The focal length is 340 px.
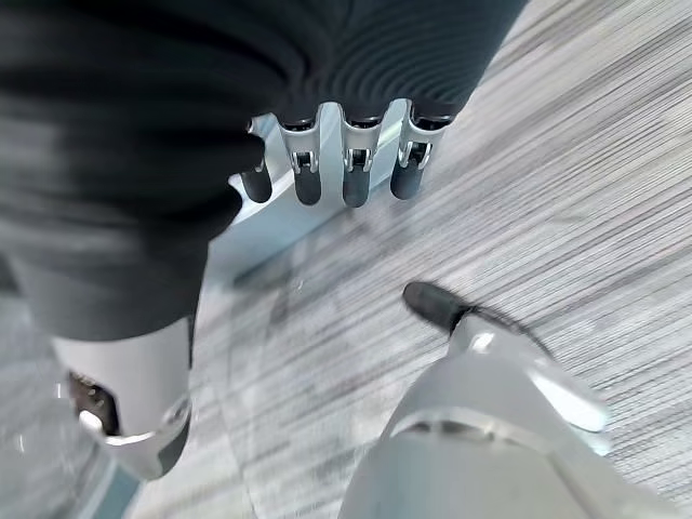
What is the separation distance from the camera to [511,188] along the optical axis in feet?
1.893

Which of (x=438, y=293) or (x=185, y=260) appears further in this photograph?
(x=438, y=293)

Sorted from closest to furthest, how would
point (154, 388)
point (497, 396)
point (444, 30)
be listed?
point (444, 30) < point (154, 388) < point (497, 396)

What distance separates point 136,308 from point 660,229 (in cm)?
68.2

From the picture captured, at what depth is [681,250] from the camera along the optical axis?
1.592ft

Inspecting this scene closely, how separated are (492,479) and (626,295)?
0.556m

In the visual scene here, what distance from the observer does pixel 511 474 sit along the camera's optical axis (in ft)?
0.373

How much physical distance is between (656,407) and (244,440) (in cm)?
71.5

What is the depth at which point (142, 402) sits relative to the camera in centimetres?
9.9

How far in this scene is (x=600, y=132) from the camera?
538 millimetres

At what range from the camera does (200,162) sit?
0.198 ft

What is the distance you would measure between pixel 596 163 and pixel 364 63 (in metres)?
0.637

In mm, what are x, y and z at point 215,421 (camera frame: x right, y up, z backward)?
(-257, -329, -775)

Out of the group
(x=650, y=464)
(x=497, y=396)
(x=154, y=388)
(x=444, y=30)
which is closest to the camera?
(x=444, y=30)

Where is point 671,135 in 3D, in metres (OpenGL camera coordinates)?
(0.513, 0.210, -0.502)

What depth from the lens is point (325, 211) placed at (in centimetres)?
60.7

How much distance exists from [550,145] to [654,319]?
306 mm

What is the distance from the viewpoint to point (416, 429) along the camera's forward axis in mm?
153

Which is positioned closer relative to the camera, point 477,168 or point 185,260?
point 185,260

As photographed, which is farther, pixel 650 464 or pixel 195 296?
pixel 650 464

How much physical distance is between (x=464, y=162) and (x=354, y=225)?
0.743 feet

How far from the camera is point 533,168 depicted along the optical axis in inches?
22.35

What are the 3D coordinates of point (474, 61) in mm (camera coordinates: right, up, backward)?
(33, 49, -78)
